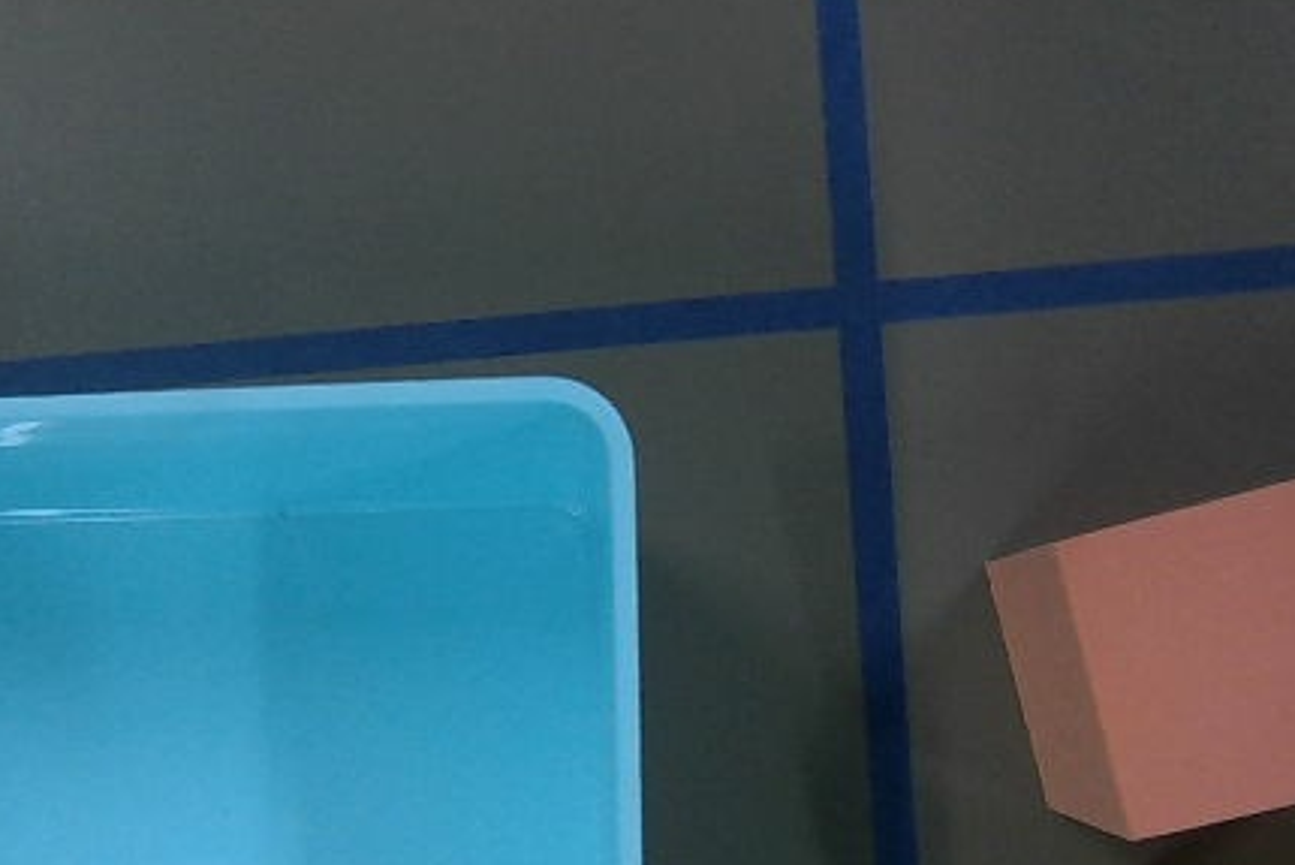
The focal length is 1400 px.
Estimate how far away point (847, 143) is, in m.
0.339
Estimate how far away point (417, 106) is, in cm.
35.0
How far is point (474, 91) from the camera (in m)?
0.349
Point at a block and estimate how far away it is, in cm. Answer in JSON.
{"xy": [1218, 661], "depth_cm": 27.6}
